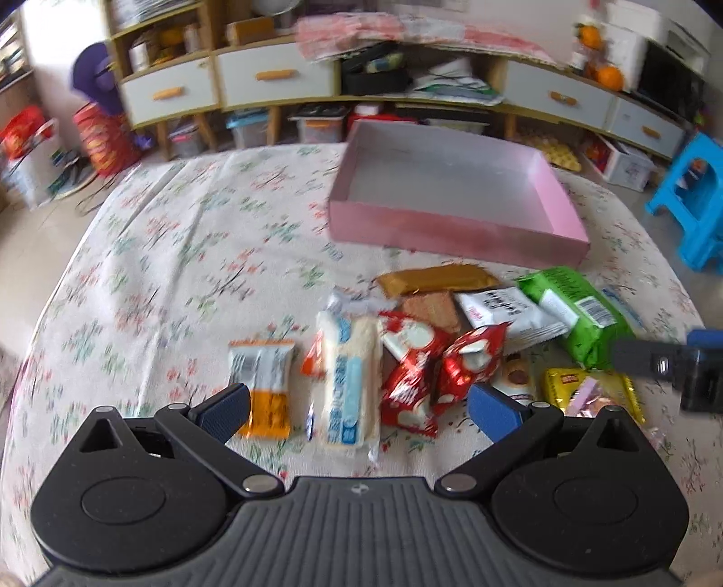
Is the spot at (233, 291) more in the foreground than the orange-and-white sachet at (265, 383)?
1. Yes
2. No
2. No
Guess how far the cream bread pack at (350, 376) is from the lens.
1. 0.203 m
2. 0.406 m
1. 0.203 m
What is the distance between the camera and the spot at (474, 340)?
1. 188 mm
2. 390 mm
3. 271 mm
1. 188 mm
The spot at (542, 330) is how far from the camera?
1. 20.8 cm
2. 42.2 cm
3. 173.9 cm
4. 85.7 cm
1. 20.8 cm
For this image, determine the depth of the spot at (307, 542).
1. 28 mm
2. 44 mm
2. 44 mm
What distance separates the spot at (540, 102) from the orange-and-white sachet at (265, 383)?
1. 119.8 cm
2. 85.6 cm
1. 119.8 cm
